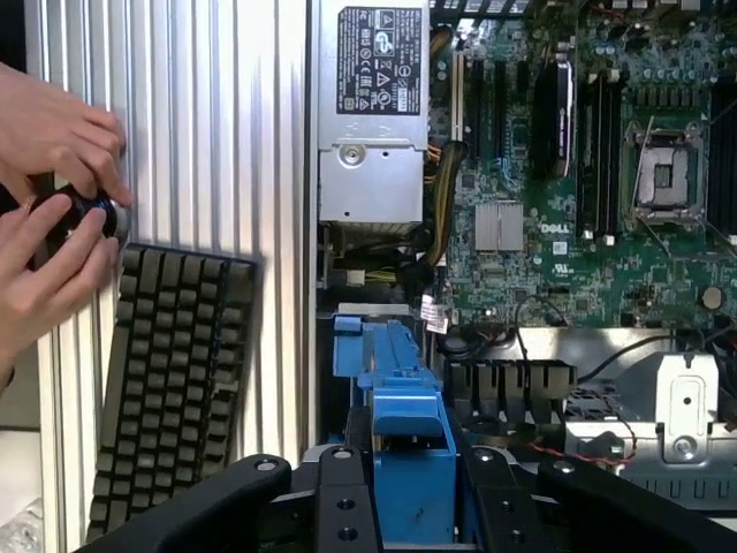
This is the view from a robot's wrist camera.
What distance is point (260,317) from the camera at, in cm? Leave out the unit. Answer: 44.6
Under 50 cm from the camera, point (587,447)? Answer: yes
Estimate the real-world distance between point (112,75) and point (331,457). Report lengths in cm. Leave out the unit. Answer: 47.7
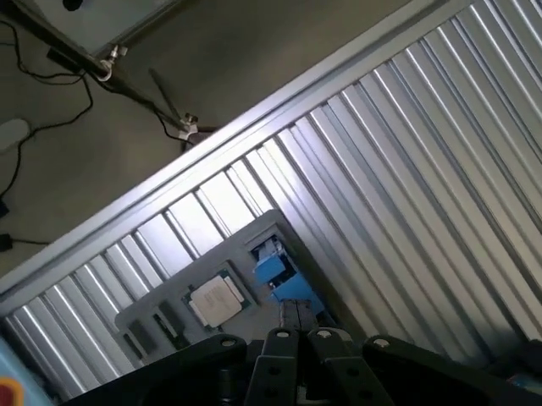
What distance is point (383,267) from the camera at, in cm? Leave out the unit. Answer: 34.7
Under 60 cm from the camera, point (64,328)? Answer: yes
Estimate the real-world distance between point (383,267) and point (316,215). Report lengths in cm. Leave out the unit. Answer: 8.9
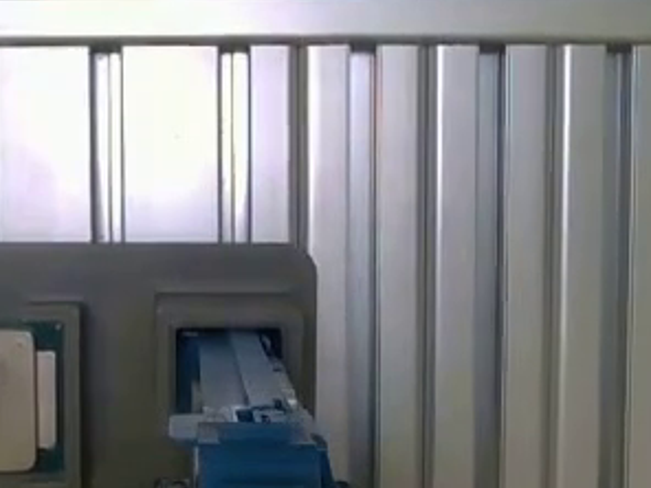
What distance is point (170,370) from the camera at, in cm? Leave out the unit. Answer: 23.5
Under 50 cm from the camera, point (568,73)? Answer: yes
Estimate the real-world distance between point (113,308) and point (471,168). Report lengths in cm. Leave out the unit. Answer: 11.9
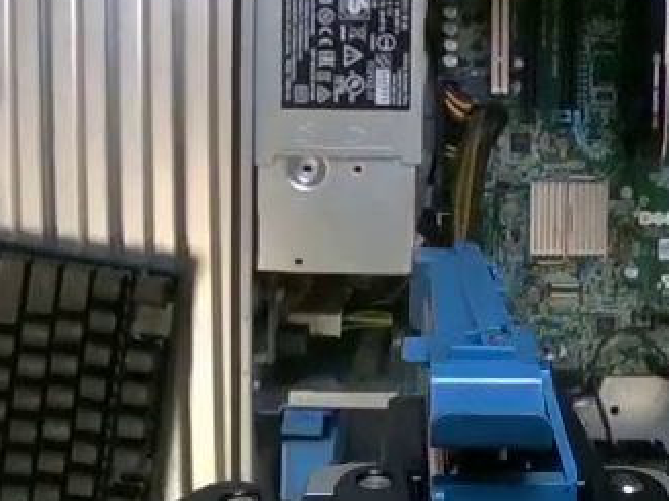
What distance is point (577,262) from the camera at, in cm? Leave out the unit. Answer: 45.9
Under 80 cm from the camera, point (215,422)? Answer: yes
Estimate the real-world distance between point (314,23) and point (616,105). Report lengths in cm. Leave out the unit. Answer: 21.7
